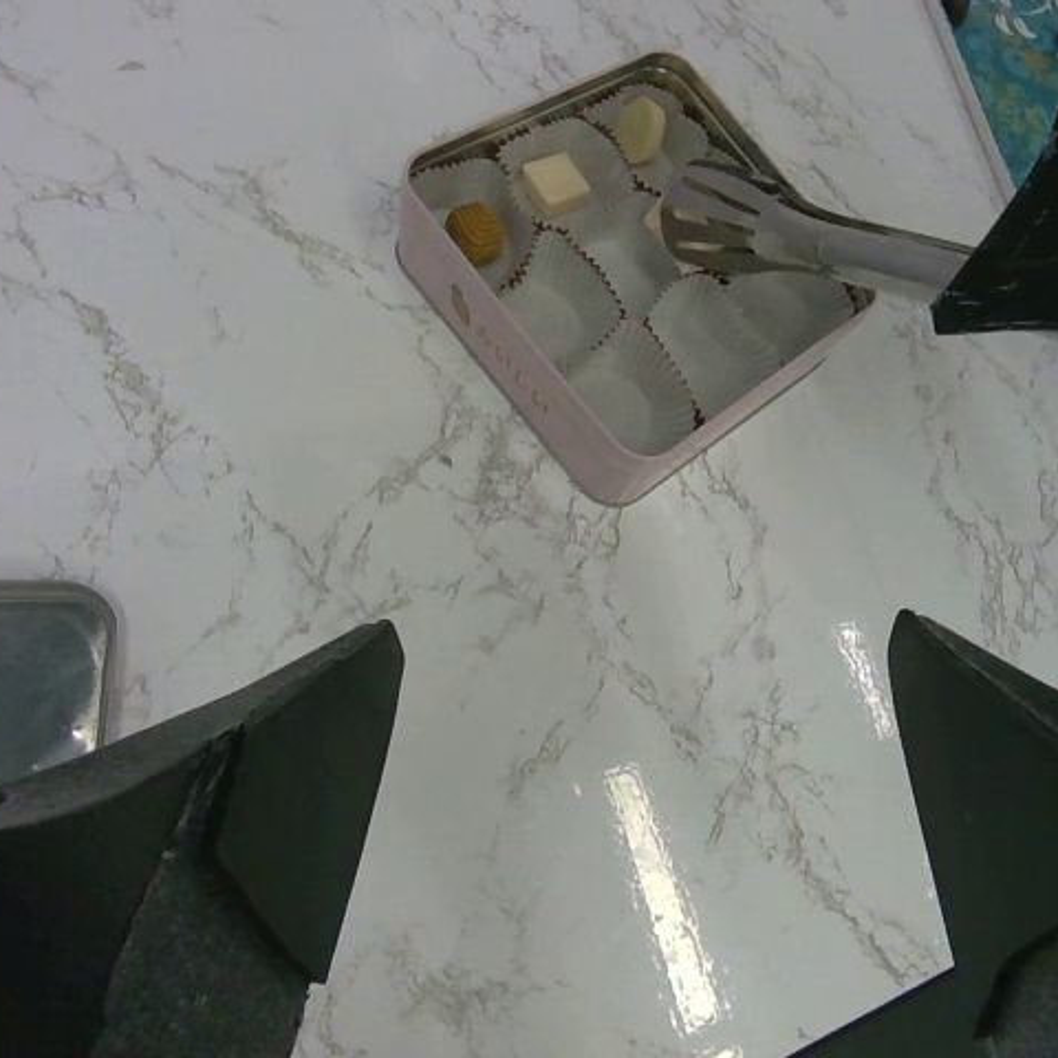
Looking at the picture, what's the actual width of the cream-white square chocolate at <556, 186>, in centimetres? I'd say 3.0 cm.
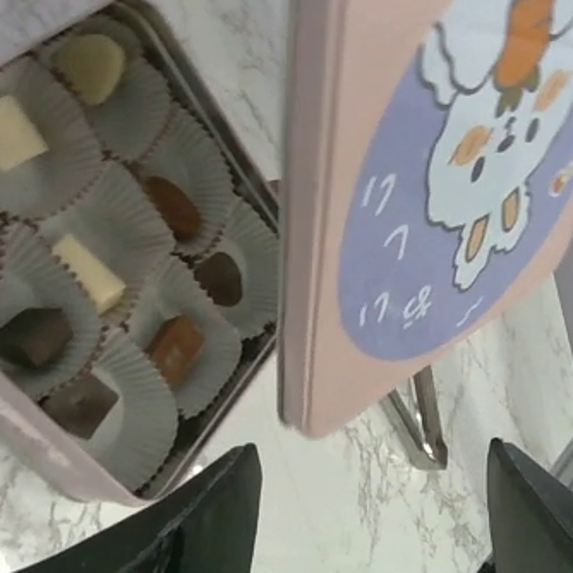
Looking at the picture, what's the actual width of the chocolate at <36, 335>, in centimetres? I'd say 3.1 cm.
